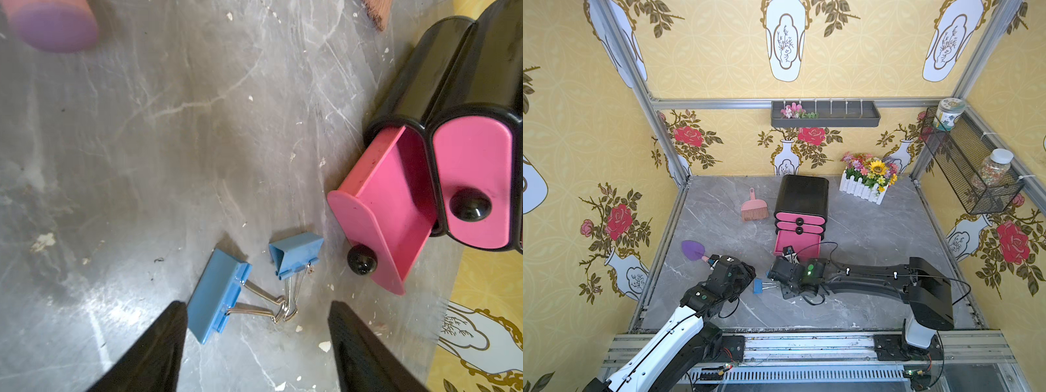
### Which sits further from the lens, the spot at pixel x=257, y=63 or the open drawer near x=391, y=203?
the open drawer near x=391, y=203

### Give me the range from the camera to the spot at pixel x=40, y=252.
about 10.1 cm

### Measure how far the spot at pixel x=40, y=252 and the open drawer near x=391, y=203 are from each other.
about 34.7 cm

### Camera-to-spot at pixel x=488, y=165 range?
about 20.2 cm

